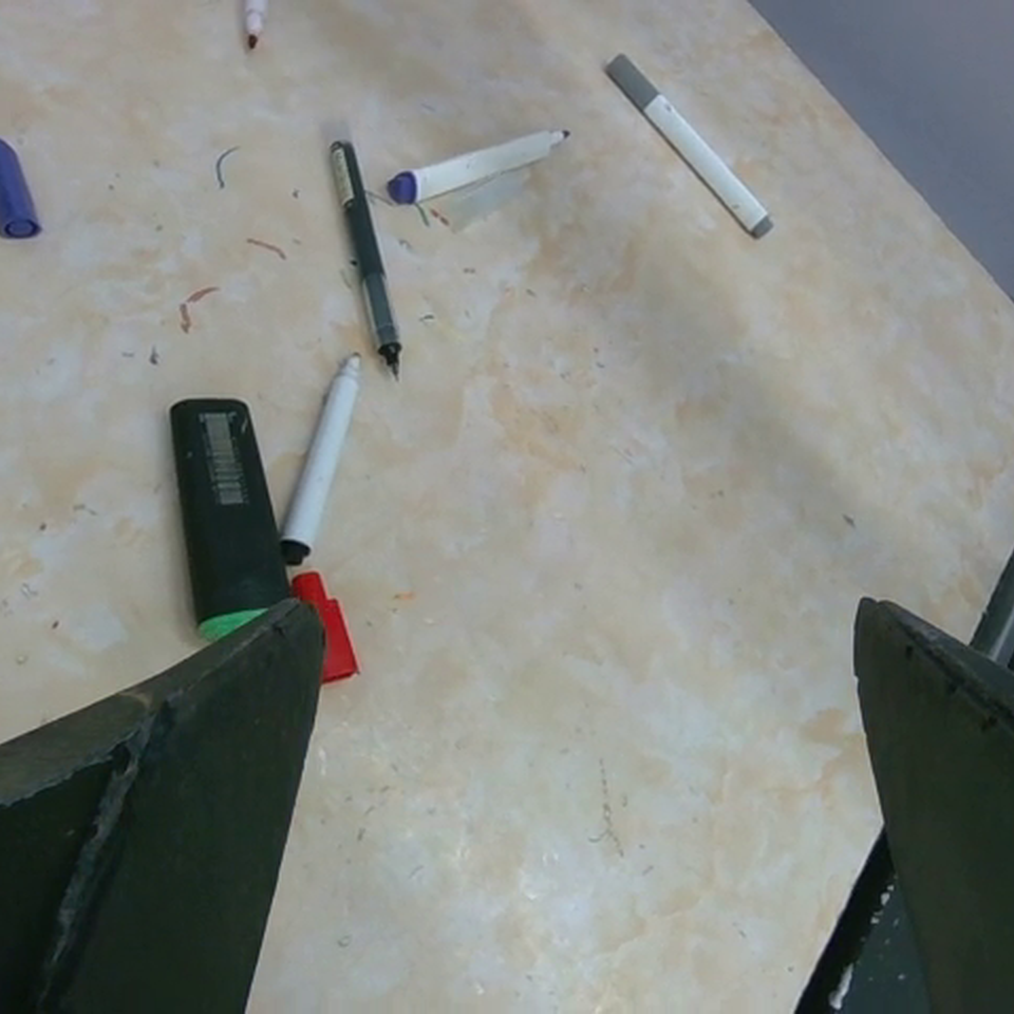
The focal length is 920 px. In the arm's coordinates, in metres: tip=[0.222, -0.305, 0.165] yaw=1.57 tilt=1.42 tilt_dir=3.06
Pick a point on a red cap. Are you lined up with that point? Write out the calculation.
Red cap: at (345, 649)
Going straight down, the gripper lands at: (351, 811)
Gap right in the image ≈ -0.011 m
Gap up in the image ≈ 0.044 m
Image right, in the arm's axes = (cos(yaw), sin(yaw)) = (cos(1.57), sin(1.57)) = (0.001, 1.000)
Image up, in the arm's axes = (-sin(yaw), cos(yaw)) = (-1.000, 0.001)
Move = gap right * image right + gap up * image up = -0.011 * (0.001, 1.000) + 0.044 * (-1.000, 0.001) = (-0.044, -0.011) m
Goal = tip + move = (0.222, -0.305) + (-0.044, -0.011) = (0.178, -0.316) m
Distance to move = sqrt((-0.044)^2 + (-0.011)^2) = 0.045 m
Lined up (within 0.02 m)? 0.045 >= 0.02, so no
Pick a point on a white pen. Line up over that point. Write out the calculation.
White pen: at (339, 402)
Going straight down, the gripper lands at: (351, 811)
Gap right in the image ≈ -0.025 m
Gap up in the image ≈ 0.131 m
Image right, in the arm's axes = (cos(yaw), sin(yaw)) = (cos(1.57), sin(1.57)) = (0.001, 1.000)
Image up, in the arm's axes = (-sin(yaw), cos(yaw)) = (-1.000, 0.001)
Move = gap right * image right + gap up * image up = -0.025 * (0.001, 1.000) + 0.131 * (-1.000, 0.001) = (-0.131, -0.025) m
Goal = tip + move = (0.222, -0.305) + (-0.131, -0.025) = (0.091, -0.330) m
Distance to move = sqrt((-0.131)^2 + (-0.025)^2) = 0.133 m
Lined up to begin with (within 0.02 m)? 0.133 >= 0.02, so no
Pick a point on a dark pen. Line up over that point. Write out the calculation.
Dark pen: at (351, 191)
Going straight down, the gripper lands at: (351, 811)
Gap right in the image ≈ -0.035 m
Gap up in the image ≈ 0.229 m
Image right, in the arm's axes = (cos(yaw), sin(yaw)) = (cos(1.57), sin(1.57)) = (0.001, 1.000)
Image up, in the arm's axes = (-sin(yaw), cos(yaw)) = (-1.000, 0.001)
Move = gap right * image right + gap up * image up = -0.035 * (0.001, 1.000) + 0.229 * (-1.000, 0.001) = (-0.229, -0.035) m
Goal = tip + move = (0.222, -0.305) + (-0.229, -0.035) = (-0.007, -0.340) m
Distance to move = sqrt((-0.229)^2 + (-0.035)^2) = 0.232 m
Lined up to begin with (within 0.02 m)? 0.232 >= 0.02, so no
